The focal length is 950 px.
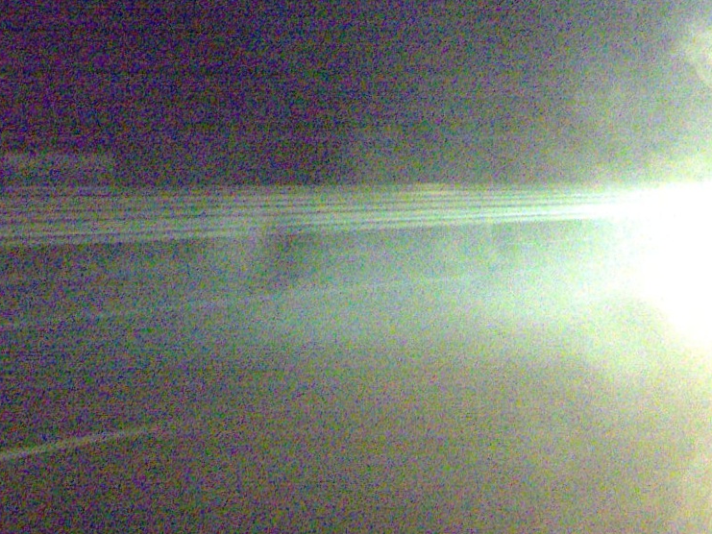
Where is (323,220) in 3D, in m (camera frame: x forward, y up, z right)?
(15.13, 0.72, -0.50)

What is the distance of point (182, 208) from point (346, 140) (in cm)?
1308

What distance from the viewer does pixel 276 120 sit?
2209 cm

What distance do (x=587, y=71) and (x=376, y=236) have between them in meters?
25.1

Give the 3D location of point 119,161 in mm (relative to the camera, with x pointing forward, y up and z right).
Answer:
(19945, 2128, -4959)

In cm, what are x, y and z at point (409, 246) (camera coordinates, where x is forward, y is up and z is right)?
(1659, 36, 94)

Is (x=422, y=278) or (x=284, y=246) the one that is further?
(x=284, y=246)

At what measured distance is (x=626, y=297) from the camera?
10.6 metres

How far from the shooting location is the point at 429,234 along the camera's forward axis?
1699 centimetres

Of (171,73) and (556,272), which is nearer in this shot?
(556,272)

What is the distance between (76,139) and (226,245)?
686 centimetres

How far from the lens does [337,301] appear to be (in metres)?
10.00

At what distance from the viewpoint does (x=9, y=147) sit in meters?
19.1

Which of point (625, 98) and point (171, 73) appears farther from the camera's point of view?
point (625, 98)

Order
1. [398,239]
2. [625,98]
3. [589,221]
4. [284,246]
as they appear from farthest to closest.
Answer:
[625,98]
[589,221]
[398,239]
[284,246]

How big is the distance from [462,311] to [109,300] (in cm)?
363

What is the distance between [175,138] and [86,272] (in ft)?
29.5

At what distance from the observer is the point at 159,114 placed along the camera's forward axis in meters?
22.4

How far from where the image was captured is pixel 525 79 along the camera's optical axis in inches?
1163

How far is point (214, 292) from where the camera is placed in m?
10.7

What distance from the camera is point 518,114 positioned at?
29411 millimetres

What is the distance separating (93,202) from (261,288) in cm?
320

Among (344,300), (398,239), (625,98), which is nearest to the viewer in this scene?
(344,300)
